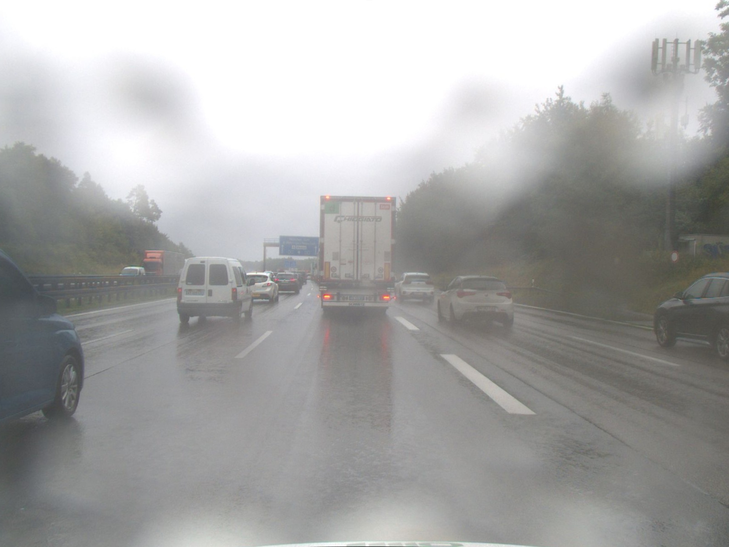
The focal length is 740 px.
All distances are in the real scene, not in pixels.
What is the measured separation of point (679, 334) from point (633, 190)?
60594 millimetres

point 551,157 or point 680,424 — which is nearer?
point 680,424

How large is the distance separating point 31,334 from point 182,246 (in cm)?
1479

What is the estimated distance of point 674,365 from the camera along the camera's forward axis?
1283 cm

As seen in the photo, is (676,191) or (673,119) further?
(676,191)

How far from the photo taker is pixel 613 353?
14.6m

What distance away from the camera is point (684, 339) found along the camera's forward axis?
1571 cm

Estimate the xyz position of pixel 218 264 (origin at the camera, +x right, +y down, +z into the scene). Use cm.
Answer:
(-418, -24, 2112)

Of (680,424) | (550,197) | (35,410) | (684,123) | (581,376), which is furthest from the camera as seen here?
(550,197)

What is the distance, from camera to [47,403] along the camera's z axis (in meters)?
6.86

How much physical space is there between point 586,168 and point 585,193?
7.57 feet

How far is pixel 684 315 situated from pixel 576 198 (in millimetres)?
42701

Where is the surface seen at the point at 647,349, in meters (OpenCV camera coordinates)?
(5.93, 1.51, 15.42)

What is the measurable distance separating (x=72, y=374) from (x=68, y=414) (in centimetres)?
44

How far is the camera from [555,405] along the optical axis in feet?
28.3

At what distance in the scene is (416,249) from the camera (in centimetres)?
2502

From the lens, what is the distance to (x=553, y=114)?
7717 cm

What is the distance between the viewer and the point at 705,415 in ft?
26.1

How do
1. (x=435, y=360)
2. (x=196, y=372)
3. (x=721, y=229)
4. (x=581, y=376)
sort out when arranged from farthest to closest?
(x=721, y=229)
(x=435, y=360)
(x=196, y=372)
(x=581, y=376)

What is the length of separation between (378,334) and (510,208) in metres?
56.5

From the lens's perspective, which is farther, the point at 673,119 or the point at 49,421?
the point at 673,119

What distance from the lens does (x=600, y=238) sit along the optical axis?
58879mm

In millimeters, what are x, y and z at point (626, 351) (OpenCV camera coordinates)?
(5441, 1534, 15261)
